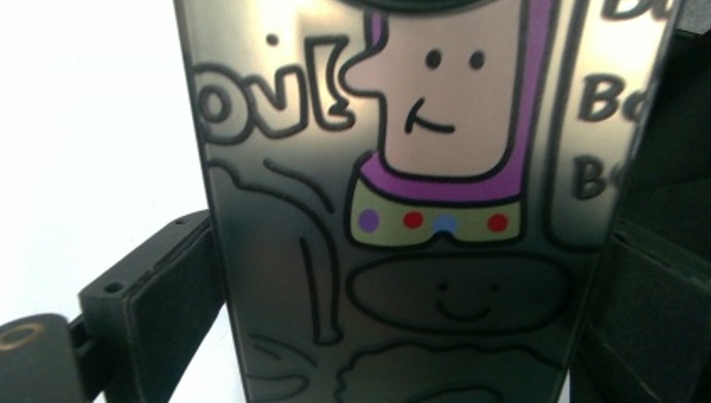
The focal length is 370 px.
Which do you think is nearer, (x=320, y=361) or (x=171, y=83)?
(x=320, y=361)

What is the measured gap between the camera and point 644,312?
61 mm

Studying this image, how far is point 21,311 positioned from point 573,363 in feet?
0.584

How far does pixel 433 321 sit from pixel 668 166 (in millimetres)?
170

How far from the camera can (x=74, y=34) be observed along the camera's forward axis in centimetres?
14.7

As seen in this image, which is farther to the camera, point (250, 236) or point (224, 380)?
point (224, 380)

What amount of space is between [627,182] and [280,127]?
5.7 cm

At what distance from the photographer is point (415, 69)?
0.053 m

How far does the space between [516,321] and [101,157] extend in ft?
0.503

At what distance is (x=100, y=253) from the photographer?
137 mm

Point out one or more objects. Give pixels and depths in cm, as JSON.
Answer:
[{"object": "dark cartoon can", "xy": [403, 208], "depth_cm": 6.2}]

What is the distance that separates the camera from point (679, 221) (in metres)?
0.161

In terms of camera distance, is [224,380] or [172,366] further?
[224,380]

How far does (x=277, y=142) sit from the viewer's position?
0.059 metres

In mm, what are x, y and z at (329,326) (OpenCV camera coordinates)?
(-5, 24, 71)

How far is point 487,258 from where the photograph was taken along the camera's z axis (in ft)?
0.212

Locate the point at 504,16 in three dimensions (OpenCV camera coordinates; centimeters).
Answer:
(2.0, -2.5, 5.0)

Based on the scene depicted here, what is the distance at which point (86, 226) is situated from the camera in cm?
13.8
